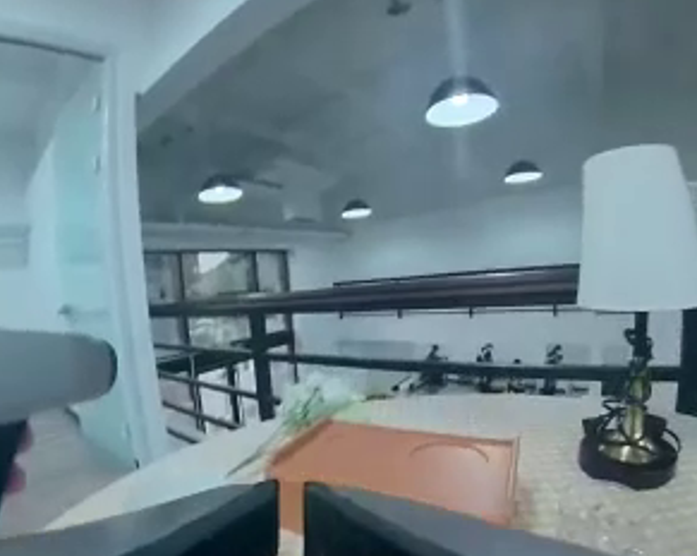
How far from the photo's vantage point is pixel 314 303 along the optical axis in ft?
3.819

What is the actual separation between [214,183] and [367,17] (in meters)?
2.293

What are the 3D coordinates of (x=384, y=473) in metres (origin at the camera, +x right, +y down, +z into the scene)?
(0.039, 0.190, 0.325)

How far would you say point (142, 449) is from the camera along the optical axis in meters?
1.497

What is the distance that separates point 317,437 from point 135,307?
1526 mm

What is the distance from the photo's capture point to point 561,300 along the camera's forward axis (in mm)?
778

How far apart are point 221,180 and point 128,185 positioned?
2373mm

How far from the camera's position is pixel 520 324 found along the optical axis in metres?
5.581

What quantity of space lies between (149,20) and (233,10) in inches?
35.07

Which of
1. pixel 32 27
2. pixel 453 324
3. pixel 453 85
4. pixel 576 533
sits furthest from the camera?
pixel 453 324

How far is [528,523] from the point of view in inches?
12.31

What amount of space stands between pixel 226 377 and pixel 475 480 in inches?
236.54

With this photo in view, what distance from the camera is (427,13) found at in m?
2.679

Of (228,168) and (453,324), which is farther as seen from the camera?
(453,324)

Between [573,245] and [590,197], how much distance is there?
5768 mm

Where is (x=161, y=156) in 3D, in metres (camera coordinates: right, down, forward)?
(-2.480, -1.691, 4.387)

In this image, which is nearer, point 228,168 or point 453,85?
point 453,85

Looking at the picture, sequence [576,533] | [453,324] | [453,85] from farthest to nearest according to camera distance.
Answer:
[453,324]
[453,85]
[576,533]

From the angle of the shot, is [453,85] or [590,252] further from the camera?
[453,85]

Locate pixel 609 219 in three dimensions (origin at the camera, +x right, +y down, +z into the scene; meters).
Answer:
(0.289, -0.068, 0.363)

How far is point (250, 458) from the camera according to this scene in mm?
491

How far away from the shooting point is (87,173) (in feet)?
5.220

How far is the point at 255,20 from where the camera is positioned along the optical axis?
4.322 feet
